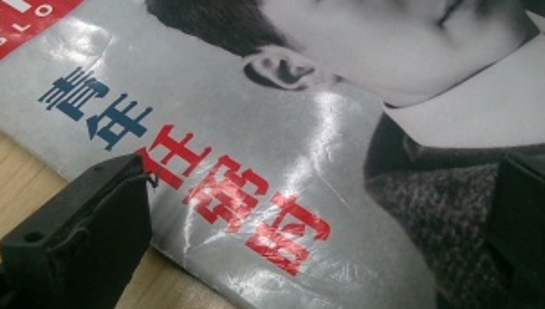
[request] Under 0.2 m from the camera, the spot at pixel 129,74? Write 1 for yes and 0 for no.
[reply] 1
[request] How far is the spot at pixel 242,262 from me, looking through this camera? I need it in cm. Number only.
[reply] 9.6
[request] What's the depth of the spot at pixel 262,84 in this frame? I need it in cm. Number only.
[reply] 12.2
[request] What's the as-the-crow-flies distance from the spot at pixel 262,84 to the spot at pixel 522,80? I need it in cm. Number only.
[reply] 7.4
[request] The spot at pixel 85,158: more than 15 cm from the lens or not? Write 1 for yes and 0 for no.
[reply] 0
